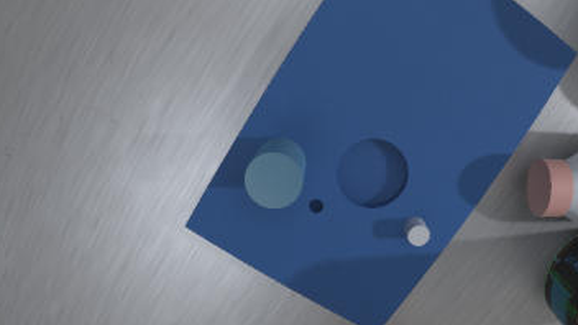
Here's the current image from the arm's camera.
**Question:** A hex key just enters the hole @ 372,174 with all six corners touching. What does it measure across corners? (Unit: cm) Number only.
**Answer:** 3.7

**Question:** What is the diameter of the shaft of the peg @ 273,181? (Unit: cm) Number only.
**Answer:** 2.6

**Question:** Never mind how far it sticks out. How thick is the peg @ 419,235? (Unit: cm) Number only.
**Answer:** 1.1

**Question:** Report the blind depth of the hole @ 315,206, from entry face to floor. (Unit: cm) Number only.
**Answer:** 0.8

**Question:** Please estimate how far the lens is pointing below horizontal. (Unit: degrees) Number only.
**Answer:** 75

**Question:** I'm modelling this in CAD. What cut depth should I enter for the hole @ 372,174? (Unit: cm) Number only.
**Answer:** 0.7

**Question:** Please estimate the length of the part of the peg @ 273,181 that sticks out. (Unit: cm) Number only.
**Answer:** 3.4

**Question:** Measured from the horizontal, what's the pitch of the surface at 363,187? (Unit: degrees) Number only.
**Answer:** 0

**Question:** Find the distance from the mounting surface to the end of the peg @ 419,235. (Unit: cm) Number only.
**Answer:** 1.2

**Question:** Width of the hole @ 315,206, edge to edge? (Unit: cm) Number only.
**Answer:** 0.8

